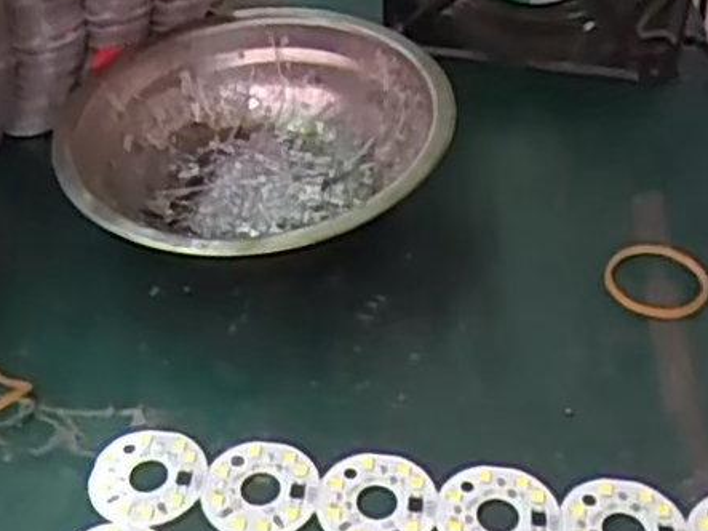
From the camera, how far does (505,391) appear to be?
29.3cm

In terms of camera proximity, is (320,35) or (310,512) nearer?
(310,512)

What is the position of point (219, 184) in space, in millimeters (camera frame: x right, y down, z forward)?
(-48, -29, 360)

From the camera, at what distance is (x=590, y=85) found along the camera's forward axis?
1.354ft

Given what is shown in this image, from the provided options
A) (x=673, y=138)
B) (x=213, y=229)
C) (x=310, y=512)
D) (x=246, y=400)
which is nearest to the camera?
(x=310, y=512)

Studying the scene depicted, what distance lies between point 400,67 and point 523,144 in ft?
0.21

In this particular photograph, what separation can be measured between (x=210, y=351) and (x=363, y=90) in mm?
118

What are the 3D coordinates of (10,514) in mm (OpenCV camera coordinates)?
(-90, 65, 261)

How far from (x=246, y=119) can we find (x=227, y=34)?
0.03 metres

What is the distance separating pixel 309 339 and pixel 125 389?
2.25 inches

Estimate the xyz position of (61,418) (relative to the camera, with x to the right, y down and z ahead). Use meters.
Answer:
(-0.084, 0.044, 0.285)

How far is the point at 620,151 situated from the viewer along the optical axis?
1.254 ft

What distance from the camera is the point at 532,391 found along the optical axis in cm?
29.2

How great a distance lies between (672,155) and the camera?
376 mm

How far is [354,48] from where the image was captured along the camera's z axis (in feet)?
1.20

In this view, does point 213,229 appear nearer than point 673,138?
Yes

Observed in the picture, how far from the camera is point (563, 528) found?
0.26 m

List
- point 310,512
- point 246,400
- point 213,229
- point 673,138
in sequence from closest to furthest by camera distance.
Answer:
1. point 310,512
2. point 246,400
3. point 213,229
4. point 673,138

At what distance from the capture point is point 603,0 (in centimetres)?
40.7

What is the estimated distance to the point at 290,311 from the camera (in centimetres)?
32.0

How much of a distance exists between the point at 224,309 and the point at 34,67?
0.436ft

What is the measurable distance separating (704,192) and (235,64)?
6.91 inches

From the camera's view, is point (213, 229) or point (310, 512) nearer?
point (310, 512)
